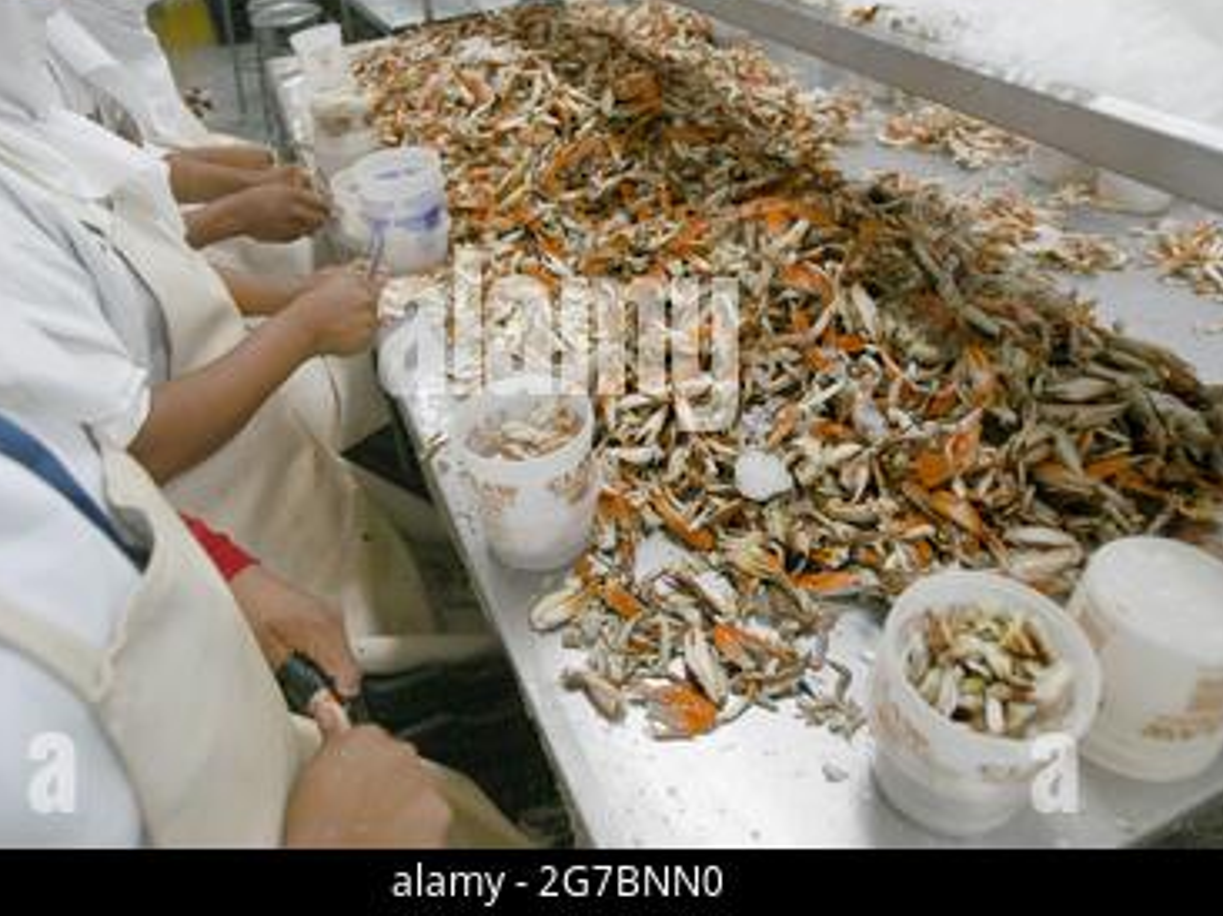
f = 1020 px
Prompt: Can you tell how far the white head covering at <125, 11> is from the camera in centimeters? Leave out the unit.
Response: 155.2

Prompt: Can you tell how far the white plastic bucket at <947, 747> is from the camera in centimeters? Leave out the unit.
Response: 50.2

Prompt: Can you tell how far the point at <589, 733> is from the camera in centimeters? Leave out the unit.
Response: 60.6

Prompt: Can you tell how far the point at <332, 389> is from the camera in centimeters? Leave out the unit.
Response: 115.6

